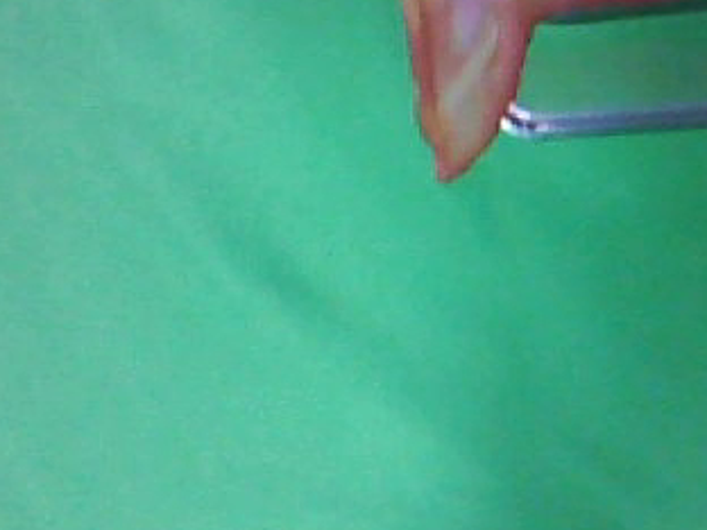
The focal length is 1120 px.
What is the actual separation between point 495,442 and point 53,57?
5.64 inches

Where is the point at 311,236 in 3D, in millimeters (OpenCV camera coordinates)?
(-10, -7, 270)

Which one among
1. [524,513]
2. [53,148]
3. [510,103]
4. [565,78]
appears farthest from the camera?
[524,513]

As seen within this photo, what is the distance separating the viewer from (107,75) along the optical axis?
0.848 ft

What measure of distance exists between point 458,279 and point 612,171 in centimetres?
4.6

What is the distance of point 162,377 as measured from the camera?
0.295m

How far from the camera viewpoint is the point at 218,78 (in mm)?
255

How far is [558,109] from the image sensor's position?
0.199 metres

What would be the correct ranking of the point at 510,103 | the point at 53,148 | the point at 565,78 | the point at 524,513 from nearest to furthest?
1. the point at 510,103
2. the point at 565,78
3. the point at 53,148
4. the point at 524,513

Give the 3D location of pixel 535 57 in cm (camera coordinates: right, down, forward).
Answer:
(4.0, -4.5, 24.1)

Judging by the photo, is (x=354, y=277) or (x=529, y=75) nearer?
(x=529, y=75)

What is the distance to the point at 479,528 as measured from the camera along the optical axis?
0.303 meters

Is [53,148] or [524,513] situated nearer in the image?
[53,148]

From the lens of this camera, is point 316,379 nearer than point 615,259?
No

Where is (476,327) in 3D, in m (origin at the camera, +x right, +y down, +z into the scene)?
(0.030, 0.015, 0.275)

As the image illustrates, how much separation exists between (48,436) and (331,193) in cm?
10.6

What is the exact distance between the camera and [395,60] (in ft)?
0.808

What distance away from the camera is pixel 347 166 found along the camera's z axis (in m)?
0.260

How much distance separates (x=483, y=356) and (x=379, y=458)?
0.041 meters

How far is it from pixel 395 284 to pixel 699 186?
0.247 ft

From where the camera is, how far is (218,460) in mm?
304

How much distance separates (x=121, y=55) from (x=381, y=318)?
0.088 meters

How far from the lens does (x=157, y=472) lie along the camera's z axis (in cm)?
30.9
